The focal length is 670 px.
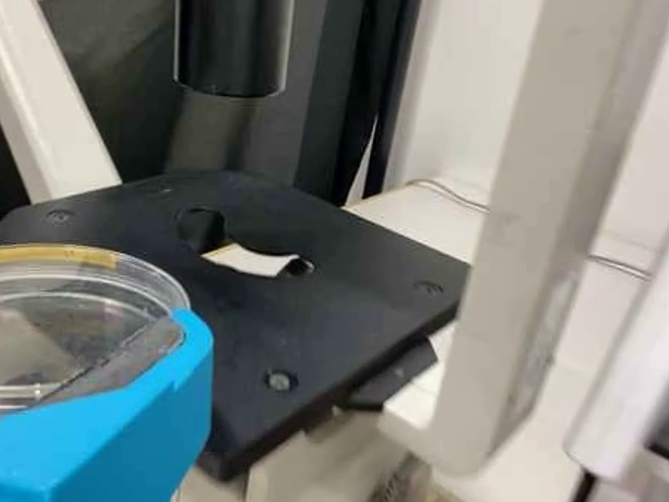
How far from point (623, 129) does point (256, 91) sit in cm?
12.9

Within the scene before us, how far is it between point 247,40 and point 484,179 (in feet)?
2.855

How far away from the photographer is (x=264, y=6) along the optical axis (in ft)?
0.797

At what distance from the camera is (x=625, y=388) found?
23.8 cm

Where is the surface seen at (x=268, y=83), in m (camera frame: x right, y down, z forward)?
(-0.026, -0.065, 0.259)

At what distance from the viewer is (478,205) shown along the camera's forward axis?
1.045m

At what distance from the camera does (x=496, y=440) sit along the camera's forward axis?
0.761 ft

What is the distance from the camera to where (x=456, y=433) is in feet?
0.763

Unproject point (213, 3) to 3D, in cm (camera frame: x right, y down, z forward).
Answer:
(-4.3, -8.9, 23.9)

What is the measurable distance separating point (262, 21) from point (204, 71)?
28 millimetres

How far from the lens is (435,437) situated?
23.7cm

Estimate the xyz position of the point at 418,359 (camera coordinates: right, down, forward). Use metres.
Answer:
(0.032, 0.041, 0.258)

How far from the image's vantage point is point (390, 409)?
239 millimetres

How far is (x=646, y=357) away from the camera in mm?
234

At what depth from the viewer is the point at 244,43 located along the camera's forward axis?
24.6 centimetres
